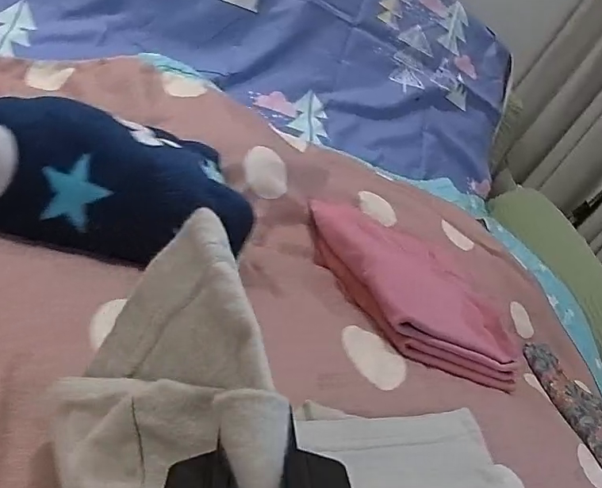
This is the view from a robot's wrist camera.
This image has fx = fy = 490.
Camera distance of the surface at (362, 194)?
approx. 72.8cm
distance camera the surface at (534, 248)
approx. 115.1cm
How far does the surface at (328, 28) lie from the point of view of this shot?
approx. 97.7cm
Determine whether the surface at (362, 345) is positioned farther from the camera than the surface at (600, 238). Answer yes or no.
no
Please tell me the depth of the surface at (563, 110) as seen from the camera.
approx. 138.8cm
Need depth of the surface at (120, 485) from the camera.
approx. 12.2cm
